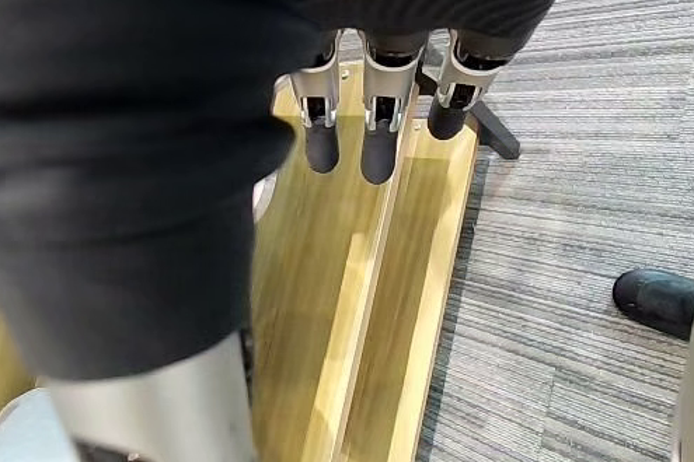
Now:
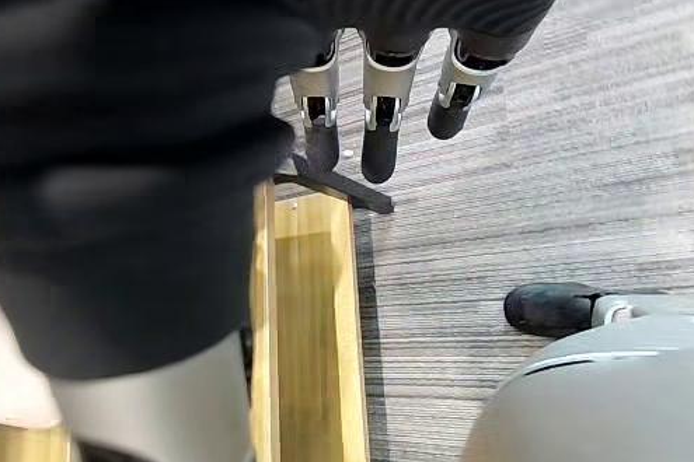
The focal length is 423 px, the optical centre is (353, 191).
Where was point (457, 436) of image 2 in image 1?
[517, 390]
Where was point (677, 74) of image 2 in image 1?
out of view
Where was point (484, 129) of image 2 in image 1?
[654, 92]
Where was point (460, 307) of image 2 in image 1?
[562, 273]
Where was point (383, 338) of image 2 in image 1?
[469, 280]
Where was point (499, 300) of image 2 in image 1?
[610, 277]
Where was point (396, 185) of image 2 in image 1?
[529, 131]
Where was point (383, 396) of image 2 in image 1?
[453, 333]
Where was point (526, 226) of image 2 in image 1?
[671, 209]
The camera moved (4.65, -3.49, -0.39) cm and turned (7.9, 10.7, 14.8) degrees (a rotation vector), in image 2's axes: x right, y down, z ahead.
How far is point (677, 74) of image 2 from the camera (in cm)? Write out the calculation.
In image 1: out of view, so can't triangulate
Depth ≈ 48.2 cm
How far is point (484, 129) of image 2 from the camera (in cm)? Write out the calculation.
In image 1: (654, 92)
Lens distortion: small
Without the rotation = (654, 92) rotated by (-7.9, -10.7, -14.8) degrees = (519, 104)
Shift in x = 519 - 484 = 35 px
Pixels from centre = 519 - 353 = 166 px
Depth = (focal length * move right - pixels from centre * move ahead) / shift = (423 * 4.65 - 166 * (-0.39)) / 35 = (1966.95 - (-64.74)) / 35 = 2031.69 / 35 = 58.0 cm
